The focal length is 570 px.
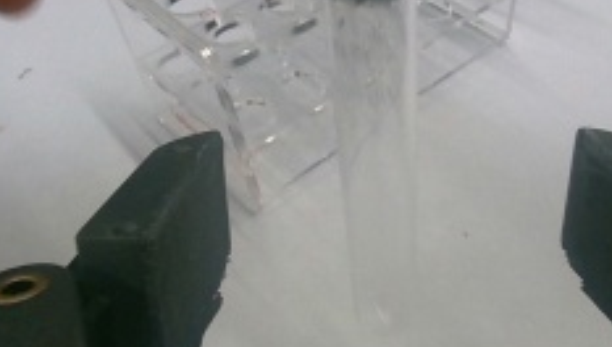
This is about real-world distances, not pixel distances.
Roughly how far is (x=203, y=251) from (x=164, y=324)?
1.8cm

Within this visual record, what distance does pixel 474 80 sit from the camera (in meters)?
0.259

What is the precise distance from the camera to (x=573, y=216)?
94 mm

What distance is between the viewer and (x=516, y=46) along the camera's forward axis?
0.272 m

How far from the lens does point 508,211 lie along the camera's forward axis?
0.209 metres

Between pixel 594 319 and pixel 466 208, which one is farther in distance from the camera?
pixel 466 208

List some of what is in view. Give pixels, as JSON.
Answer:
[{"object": "tube", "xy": [379, 161]}]

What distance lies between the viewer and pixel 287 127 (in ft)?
0.682

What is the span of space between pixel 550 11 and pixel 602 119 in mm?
82

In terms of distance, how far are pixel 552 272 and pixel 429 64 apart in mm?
119

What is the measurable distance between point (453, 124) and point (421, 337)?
9.9cm

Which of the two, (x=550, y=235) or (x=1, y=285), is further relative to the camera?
(x=550, y=235)

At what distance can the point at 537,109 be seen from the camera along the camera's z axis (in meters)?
0.242

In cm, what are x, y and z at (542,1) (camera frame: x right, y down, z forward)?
(12.6, -9.2, 29.4)

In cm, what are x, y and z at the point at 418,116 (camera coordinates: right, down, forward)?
(5.0, -2.5, 24.8)

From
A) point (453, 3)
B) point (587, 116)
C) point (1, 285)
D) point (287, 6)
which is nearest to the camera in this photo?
point (1, 285)

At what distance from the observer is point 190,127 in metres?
0.238

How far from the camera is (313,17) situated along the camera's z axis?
0.623 ft
